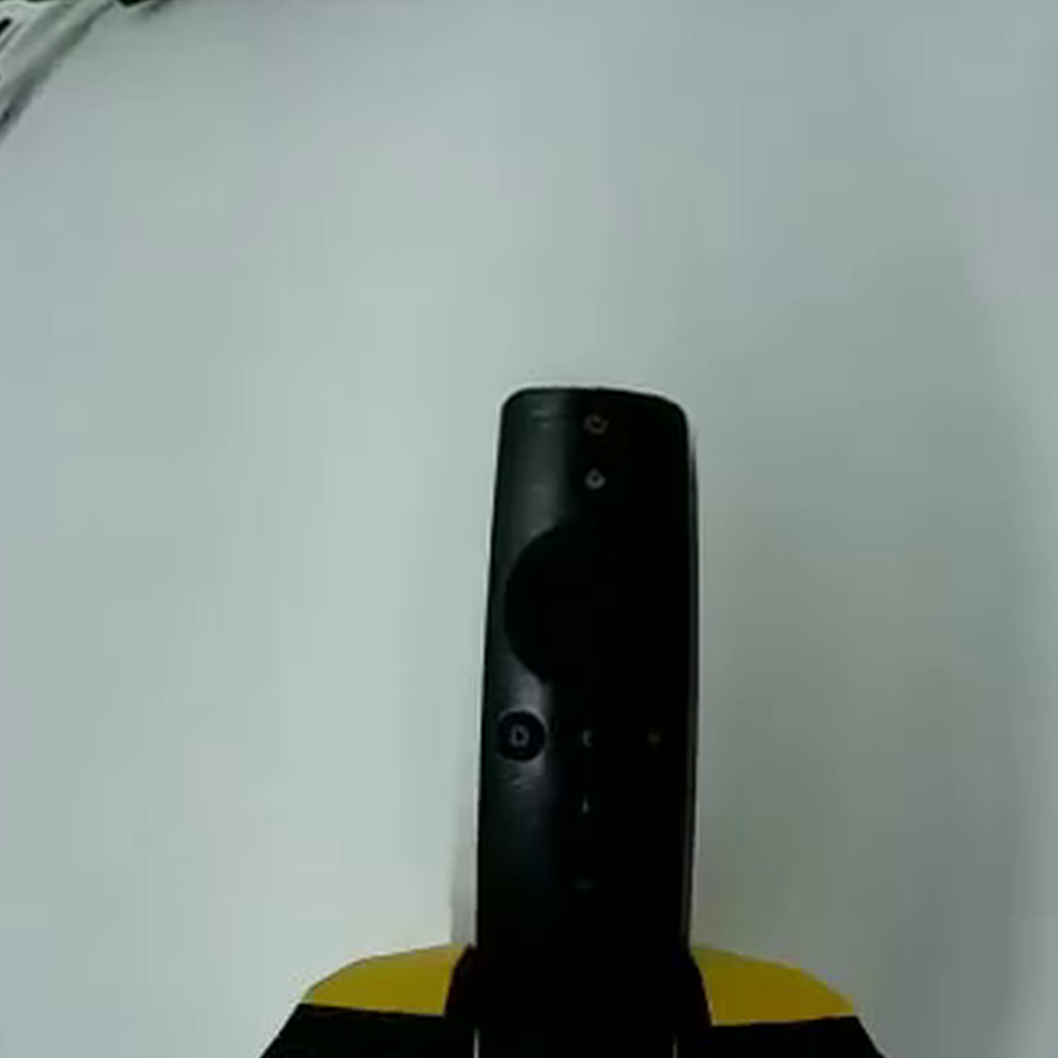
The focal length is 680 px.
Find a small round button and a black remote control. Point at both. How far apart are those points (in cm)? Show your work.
Small round button: at (520, 735), depth ≈ 11.0 cm
Black remote control: at (591, 559), depth ≈ 11.3 cm
Offset across the image ≈ 3.1 cm
Depth offset = 11.3 - 11.0 = 0.3 cm
Straight-line distance = √(offset across the image² + depth offset²) = √(3.1² + 0.3²) = 3.1 cm
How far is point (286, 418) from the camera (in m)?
0.146
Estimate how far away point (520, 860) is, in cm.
10.5
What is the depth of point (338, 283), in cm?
15.3
